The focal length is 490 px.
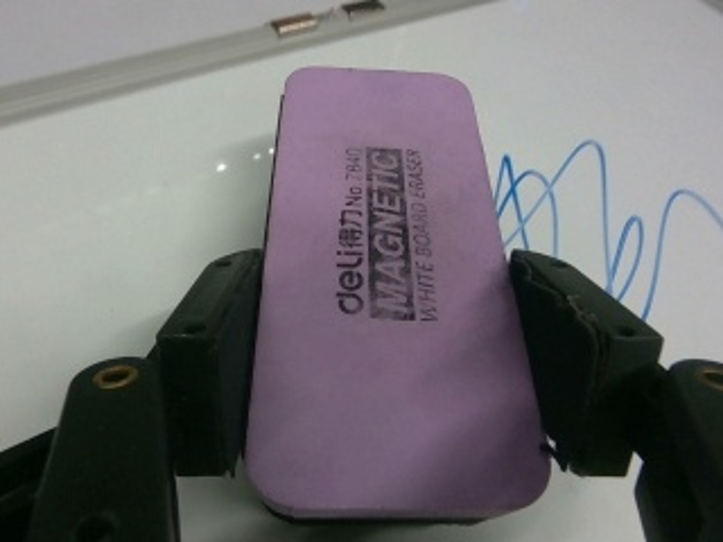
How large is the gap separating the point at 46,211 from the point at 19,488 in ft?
0.32

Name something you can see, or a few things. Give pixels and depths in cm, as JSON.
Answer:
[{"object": "scribble", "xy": [606, 220], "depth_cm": 17.0}, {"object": "purple whiteboard eraser", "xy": [385, 296], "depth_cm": 8.7}]

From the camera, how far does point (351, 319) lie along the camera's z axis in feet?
0.28

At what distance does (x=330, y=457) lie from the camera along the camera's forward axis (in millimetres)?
75

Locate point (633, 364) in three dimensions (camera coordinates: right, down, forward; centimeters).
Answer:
(3.8, 1.3, 7.0)

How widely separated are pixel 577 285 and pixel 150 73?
0.521 feet

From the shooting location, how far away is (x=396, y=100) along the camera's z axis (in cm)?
11.7

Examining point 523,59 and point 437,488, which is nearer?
point 437,488

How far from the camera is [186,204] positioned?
143 millimetres

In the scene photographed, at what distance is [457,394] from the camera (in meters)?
0.08

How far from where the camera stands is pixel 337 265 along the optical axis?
0.09 m

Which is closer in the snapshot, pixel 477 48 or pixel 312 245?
pixel 312 245

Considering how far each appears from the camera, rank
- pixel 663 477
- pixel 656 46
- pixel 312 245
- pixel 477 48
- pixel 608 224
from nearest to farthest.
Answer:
pixel 663 477
pixel 312 245
pixel 608 224
pixel 477 48
pixel 656 46

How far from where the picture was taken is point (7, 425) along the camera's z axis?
0.10 m

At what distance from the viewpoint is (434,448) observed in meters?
0.08

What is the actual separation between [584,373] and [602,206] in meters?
0.12

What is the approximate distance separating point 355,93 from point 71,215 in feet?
0.28

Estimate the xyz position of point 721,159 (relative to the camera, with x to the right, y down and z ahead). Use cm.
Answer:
(14.2, -4.4, 19.9)
